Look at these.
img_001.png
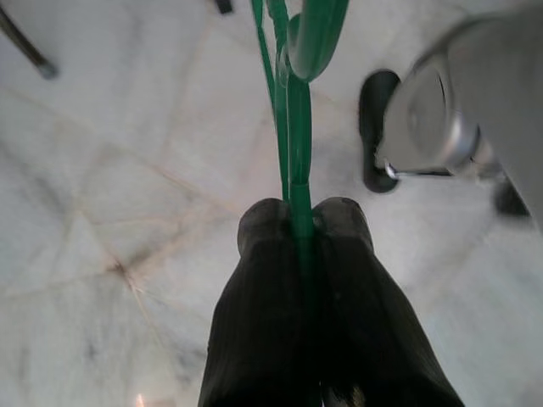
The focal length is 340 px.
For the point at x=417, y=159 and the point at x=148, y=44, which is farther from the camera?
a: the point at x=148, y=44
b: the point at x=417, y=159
a: the point at x=148, y=44
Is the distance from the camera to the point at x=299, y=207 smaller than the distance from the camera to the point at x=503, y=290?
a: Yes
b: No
a: Yes
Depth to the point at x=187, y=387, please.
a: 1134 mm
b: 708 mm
b: 708 mm
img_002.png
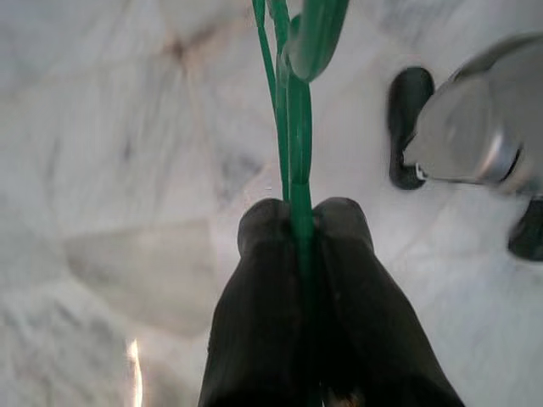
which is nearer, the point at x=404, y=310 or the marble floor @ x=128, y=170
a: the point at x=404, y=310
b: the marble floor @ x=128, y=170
a: the point at x=404, y=310
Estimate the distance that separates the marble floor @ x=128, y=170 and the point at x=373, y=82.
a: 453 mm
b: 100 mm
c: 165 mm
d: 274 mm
a: 453 mm
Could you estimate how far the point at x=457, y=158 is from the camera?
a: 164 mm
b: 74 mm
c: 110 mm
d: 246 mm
d: 246 mm
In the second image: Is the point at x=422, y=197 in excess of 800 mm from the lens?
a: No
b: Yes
a: No
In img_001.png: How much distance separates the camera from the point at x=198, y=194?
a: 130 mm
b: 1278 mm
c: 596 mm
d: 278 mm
c: 596 mm
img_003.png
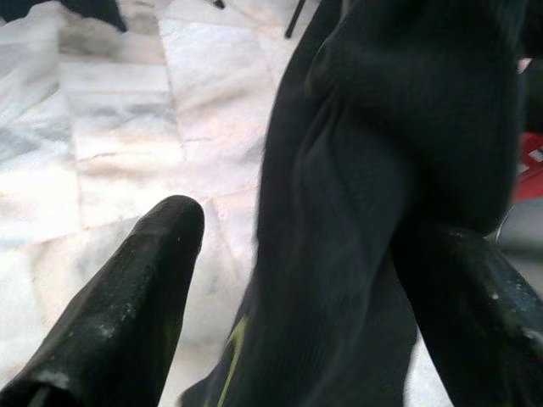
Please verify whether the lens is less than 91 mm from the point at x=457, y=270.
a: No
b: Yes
b: Yes
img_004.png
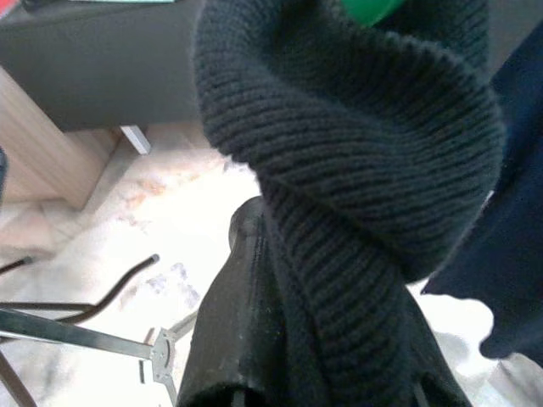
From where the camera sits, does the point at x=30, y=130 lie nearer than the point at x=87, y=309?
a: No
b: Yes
a: No
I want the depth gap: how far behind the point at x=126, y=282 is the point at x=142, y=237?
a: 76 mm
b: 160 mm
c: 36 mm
b: 160 mm
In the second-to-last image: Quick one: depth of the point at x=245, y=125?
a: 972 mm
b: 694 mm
a: 972 mm
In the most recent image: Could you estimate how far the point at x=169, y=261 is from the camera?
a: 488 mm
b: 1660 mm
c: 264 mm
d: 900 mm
d: 900 mm
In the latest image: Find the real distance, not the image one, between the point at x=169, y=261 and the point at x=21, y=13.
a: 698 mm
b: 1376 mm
a: 698 mm
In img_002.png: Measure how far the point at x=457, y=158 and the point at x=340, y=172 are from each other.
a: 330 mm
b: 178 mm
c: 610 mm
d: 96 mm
a: 330 mm
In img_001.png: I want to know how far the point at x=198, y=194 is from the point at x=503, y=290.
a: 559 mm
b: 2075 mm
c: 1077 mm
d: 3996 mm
a: 559 mm
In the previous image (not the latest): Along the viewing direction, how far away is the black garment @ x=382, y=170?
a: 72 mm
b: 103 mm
a: 72 mm
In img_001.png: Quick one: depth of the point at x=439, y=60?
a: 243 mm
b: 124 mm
a: 243 mm
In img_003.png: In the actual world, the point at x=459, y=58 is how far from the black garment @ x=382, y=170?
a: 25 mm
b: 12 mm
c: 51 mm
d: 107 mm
a: 25 mm
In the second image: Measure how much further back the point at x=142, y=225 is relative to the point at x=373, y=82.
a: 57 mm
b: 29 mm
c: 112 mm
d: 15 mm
c: 112 mm
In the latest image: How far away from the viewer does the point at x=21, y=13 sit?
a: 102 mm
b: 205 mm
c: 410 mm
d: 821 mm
d: 821 mm
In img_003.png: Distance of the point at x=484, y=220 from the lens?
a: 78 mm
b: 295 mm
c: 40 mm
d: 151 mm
a: 78 mm
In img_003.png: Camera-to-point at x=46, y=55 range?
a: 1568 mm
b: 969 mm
b: 969 mm
